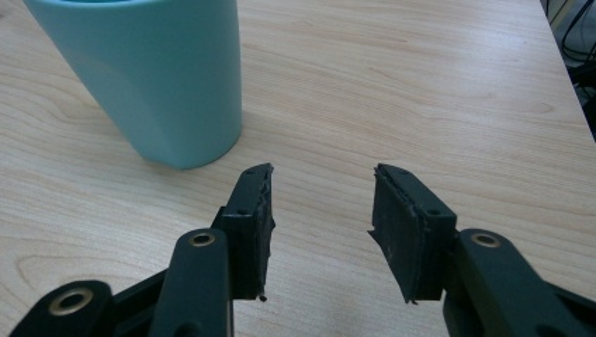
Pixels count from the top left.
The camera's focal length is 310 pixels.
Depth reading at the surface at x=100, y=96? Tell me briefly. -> About 5.7 in from the camera.
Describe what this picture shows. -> A black two-fingered gripper is open above a light wood-grain table, with a teal cup-like container standing at the upper left and some dark cables at the upper right.
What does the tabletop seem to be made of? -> Light wood or wood-look laminate
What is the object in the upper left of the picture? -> It is a teal container that looks like a cup.
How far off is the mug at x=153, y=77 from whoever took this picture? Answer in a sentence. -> It's roughly 5.1 in from the lens.
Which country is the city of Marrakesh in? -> Morocco
